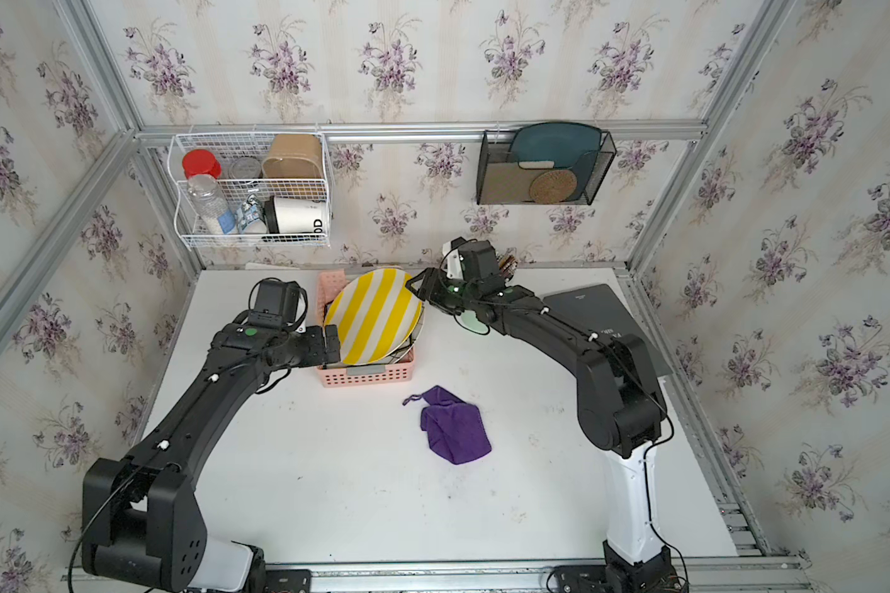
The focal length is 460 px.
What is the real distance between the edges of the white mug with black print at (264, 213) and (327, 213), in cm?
12.7
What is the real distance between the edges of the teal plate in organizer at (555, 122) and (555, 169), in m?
0.090
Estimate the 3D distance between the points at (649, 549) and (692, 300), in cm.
64.4
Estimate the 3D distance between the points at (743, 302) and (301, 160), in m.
0.907
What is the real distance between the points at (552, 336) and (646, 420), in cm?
15.3
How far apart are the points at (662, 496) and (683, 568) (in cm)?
20.3
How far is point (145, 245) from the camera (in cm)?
103.6
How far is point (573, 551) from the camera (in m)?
0.804
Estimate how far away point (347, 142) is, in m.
1.024
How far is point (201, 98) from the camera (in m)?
0.933
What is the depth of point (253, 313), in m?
0.657
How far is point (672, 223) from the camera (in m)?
1.126
